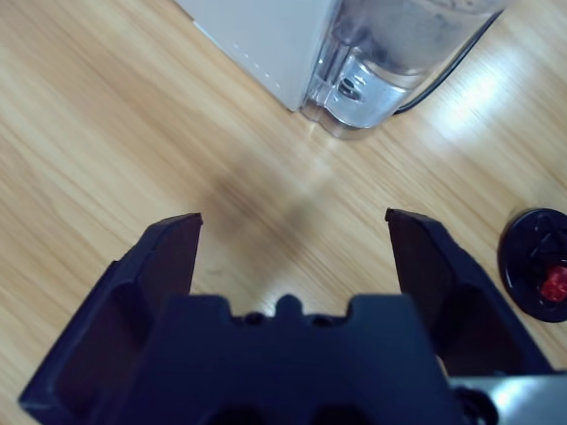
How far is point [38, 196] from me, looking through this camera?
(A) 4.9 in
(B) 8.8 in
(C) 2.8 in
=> B
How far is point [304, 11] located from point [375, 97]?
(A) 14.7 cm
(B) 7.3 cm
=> B
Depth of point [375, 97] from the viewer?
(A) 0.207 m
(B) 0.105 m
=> A
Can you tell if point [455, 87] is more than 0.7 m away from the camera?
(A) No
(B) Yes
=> A
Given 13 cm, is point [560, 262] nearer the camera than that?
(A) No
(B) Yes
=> A
